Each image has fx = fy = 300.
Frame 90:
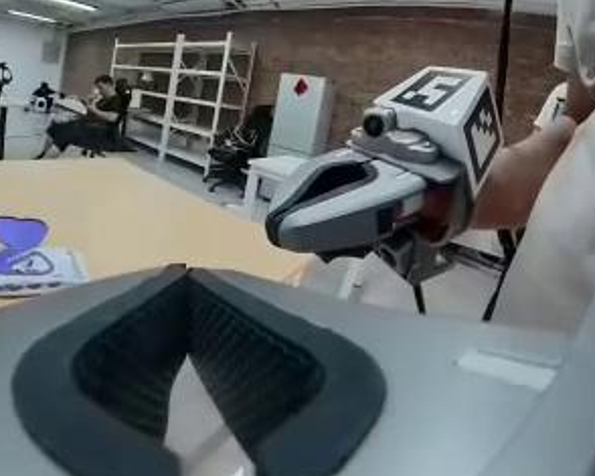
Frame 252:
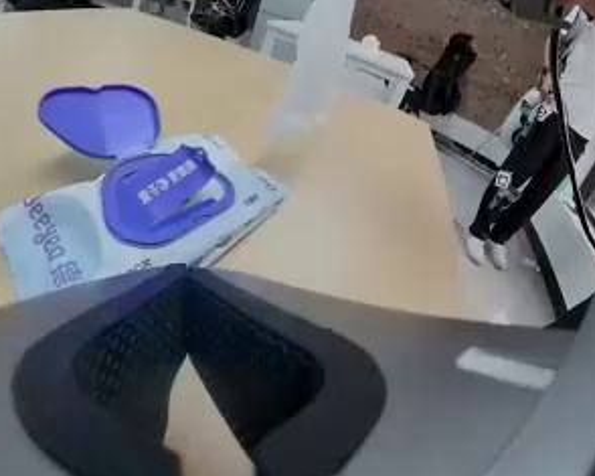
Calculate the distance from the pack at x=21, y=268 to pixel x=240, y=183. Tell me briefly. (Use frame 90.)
About 3.68 meters apart.
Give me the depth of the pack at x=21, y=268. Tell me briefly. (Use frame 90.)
The pack at x=21, y=268 sits about 0.40 meters away.
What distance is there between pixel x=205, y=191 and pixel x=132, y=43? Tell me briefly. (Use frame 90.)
Around 3.76 meters.
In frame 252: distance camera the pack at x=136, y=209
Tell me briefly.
Depth: 0.18 meters.
